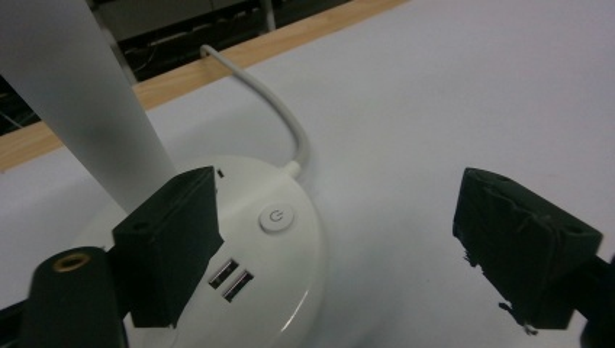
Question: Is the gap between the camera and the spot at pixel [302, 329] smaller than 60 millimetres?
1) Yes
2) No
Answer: 2)

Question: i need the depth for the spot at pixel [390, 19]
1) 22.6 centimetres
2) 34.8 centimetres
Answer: 2)

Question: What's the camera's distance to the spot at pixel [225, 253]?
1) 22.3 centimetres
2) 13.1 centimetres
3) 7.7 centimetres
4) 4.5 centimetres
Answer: 2)

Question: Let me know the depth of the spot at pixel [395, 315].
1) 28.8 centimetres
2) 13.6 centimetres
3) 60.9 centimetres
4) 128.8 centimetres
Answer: 2)

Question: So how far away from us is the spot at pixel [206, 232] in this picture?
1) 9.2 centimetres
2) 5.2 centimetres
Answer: 1)

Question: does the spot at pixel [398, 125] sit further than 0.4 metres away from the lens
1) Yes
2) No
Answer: 2)

